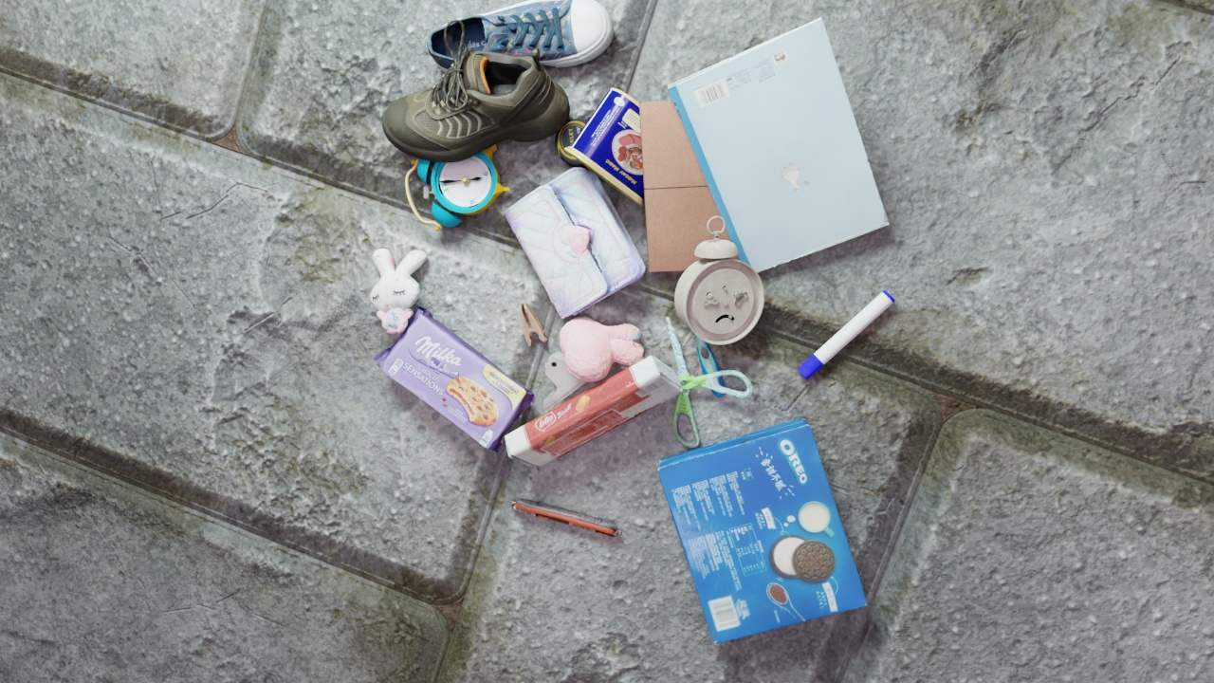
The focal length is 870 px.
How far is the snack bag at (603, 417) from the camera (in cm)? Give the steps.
Edge pixels: (508, 455), (672, 371)
Real size ≈ 23.0 cm
Apparent size = √((672 − 508)² + (455 − 371)²) = 184 px
Distance = focal length × real size / apparent size = 870 × 23.0 / 184 = 108.8 cm
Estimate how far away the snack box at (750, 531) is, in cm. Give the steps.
Edge pixels: (733, 437), (794, 624)
Real size ≈ 24.5 cm
Apparent size = √((794 − 733)² + (624 − 437)²) = 197 px
Distance = focal length × real size / apparent size = 870 × 24.5 / 197 = 108.2 cm
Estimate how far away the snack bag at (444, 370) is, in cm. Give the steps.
Edge pixels: (397, 337), (512, 427)
Real size ≈ 18.9 cm
Apparent size = √((512 − 397)² + (427 − 337)²) = 146 px
Distance = focal length × real size / apparent size = 870 × 18.9 / 146 = 112.6 cm
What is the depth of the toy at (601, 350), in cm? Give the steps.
Edge pixels: (559, 350), (643, 350)
Real size ≈ 10.4 cm
Apparent size = 643 − 559 = 84 px
Distance = focal length × real size / apparent size = 870 × 10.4 / 84 = 107.7 cm
